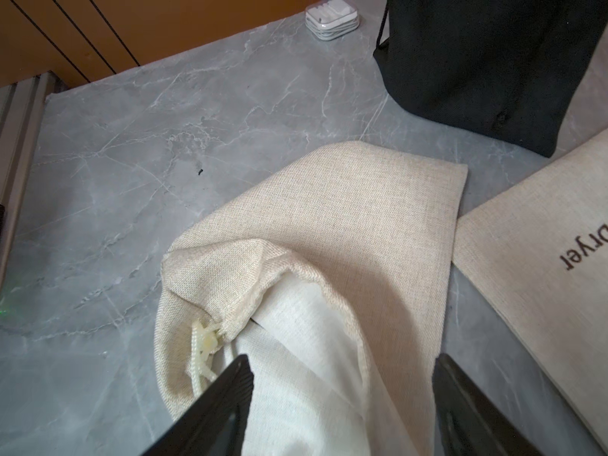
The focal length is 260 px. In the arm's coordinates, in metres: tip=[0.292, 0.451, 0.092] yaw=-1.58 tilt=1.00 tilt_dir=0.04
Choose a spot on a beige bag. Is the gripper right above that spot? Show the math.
Beige bag: at (586, 252)
Going straight down, the gripper lands at: (351, 374)
Offset right in the image ≈ 0.164 m
Offset up in the image ≈ 0.072 m
Image right, in the arm's axes = (cos(yaw), sin(yaw)) = (cos(-1.58), sin(-1.58)) = (-0.009, -1.000)
Image up, in the arm's axes = (-sin(yaw), cos(yaw)) = (1.000, -0.009)
Move = offset right * image right + offset up * image up = 0.164 * (-0.009, -1.000) + 0.072 * (1.000, -0.009) = (0.071, -0.165) m
Goal = tip + move = (0.292, 0.451) + (0.071, -0.165) = (0.363, 0.286) m
Length of the move = sqrt(0.071^2 + (-0.165)^2) = 0.180 m
Lined up (within 0.02 m)? 0.180 >= 0.02, so no
